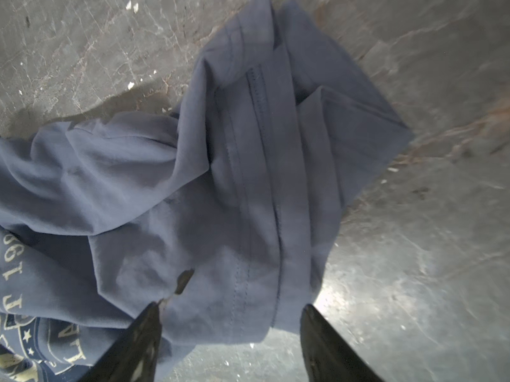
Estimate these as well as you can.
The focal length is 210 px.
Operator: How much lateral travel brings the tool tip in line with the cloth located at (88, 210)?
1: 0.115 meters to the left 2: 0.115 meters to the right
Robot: 1
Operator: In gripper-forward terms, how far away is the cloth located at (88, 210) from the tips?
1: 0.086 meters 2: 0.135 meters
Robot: 1
